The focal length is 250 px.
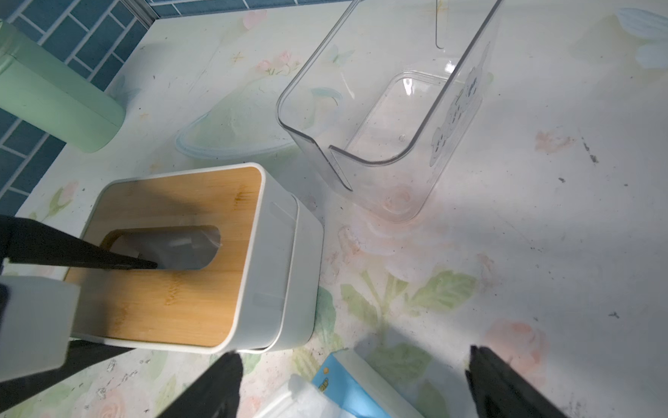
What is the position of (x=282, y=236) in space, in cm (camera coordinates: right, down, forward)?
(-3.9, 2.0, 19.9)

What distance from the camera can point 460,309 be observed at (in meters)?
0.207

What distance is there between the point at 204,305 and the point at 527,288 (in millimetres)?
241

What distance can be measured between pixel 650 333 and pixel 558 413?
0.198 m

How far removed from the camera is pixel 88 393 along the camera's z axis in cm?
30.0

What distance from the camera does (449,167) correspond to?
25.8 cm

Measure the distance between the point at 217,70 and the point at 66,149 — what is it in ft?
1.128

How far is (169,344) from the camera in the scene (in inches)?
6.31

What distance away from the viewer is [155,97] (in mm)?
510

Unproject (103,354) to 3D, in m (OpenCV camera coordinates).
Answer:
(-0.155, 0.091, 0.179)

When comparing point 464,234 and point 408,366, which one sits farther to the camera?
point 464,234

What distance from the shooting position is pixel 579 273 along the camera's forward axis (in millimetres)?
189

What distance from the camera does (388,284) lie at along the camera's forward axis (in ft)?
0.767

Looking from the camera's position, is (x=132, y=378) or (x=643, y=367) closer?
(x=643, y=367)

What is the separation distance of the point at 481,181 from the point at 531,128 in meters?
0.074

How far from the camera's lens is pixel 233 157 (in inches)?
14.58

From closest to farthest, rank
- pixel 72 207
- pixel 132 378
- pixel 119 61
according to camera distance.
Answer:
pixel 132 378 → pixel 72 207 → pixel 119 61
